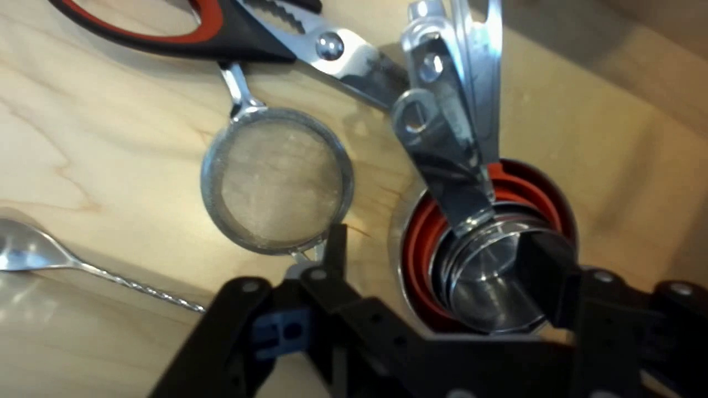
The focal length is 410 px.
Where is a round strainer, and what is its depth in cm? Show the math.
Position in the image: (280, 180)
Edge pixels: (220, 230), (303, 113)
Size in the image = √((303 - 220)² + (230 - 113)²) = 143 px
Real size ≈ 7.6 cm
Distance = focal length · real size / size in the image = 410 · 7.6 / 143 = 21.8 cm
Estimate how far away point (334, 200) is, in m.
0.22
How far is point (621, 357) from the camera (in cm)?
8.0
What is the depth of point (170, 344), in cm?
20.5
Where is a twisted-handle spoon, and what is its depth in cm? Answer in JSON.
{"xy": [22, 245], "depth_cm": 20.1}
